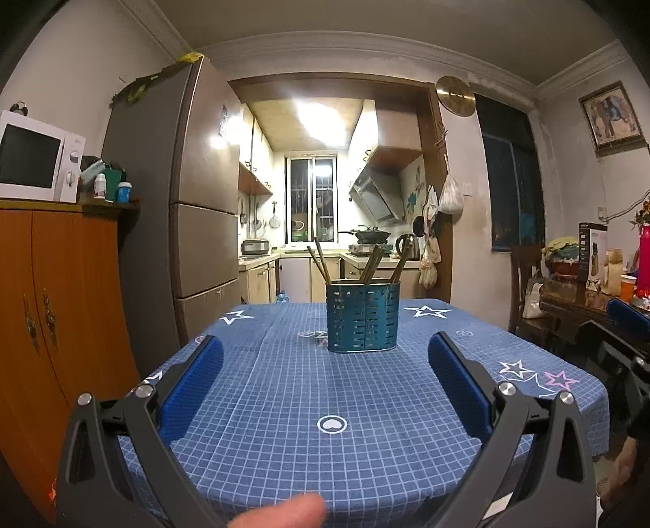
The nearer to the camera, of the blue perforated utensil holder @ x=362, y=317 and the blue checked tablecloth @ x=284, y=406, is the blue checked tablecloth.
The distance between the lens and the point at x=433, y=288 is one hundred sixty centimetres.
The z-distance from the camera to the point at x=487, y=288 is one hundred fifty centimetres.
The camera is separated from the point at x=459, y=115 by one hundred thirty-seven centimetres.
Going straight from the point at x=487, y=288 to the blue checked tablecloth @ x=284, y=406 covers one hundred sixty-nine centimetres.
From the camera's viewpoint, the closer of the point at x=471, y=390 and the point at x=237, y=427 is the point at x=471, y=390.
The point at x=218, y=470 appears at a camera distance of seventeen centimetres.
